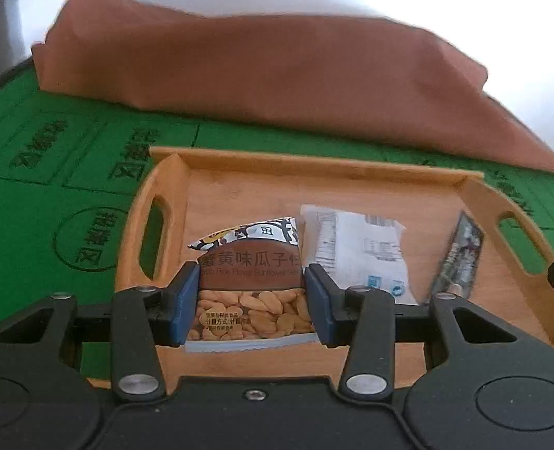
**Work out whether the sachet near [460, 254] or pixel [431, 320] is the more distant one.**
the sachet near [460, 254]

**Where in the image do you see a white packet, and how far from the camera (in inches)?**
[361, 250], 11.0 inches

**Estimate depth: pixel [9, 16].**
31.4 inches

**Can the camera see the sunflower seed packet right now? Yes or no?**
yes

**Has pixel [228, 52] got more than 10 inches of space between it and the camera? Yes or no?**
yes

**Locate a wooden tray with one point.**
[214, 183]

